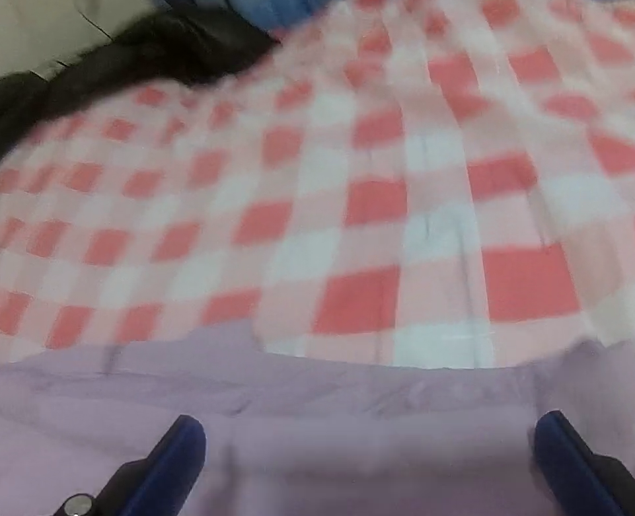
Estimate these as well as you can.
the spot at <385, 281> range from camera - 0.27 metres
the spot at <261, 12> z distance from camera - 0.75 metres
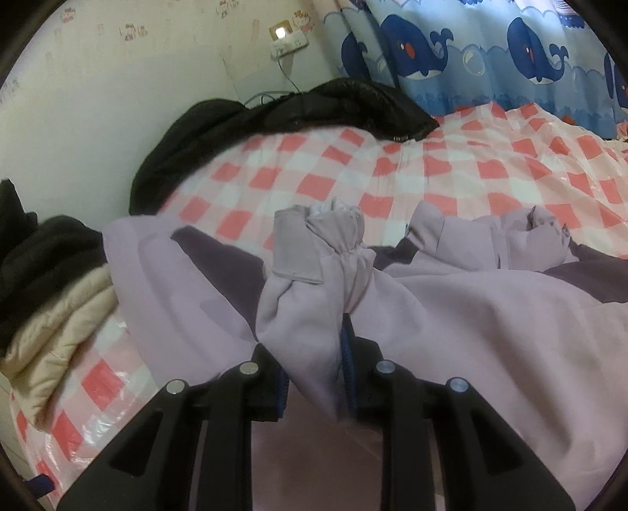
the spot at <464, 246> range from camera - 0.21 metres
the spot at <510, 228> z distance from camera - 0.21 metres
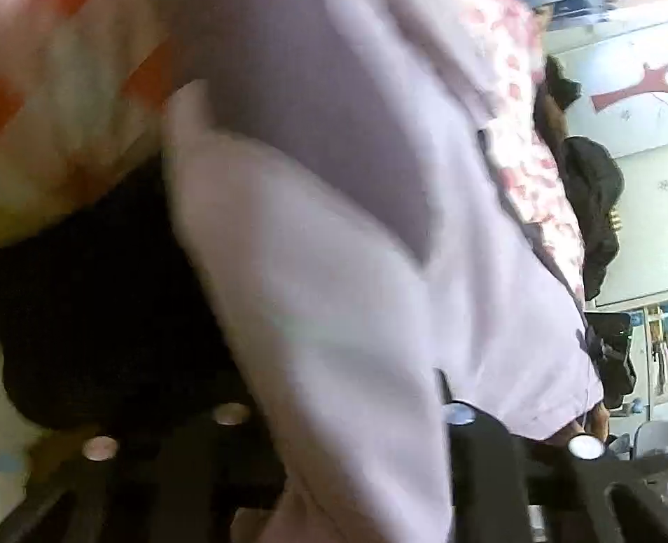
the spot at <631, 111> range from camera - 1.57 metres
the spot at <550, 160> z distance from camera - 1.23 metres
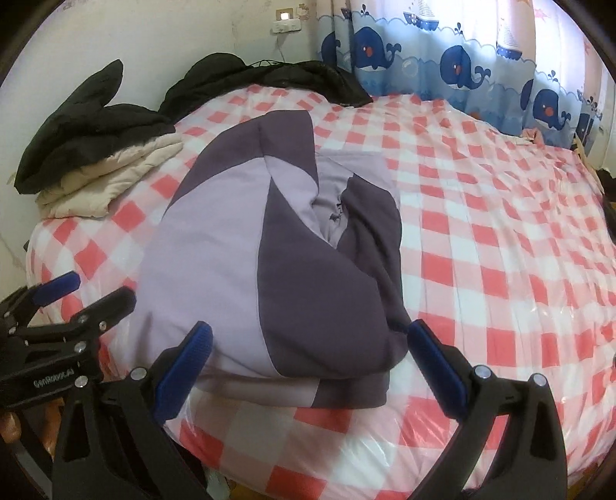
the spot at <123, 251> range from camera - 0.32 metres
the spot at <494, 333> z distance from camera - 0.25 metres
